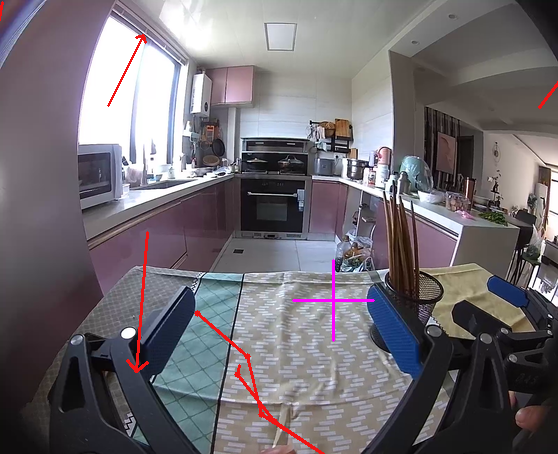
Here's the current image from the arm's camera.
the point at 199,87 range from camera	203 cm
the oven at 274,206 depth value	251 cm
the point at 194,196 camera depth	129 cm
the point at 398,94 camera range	150 cm
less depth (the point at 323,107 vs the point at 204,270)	The point at 204,270
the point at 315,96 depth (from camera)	260 cm
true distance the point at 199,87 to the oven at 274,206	174 cm
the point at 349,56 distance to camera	182 cm
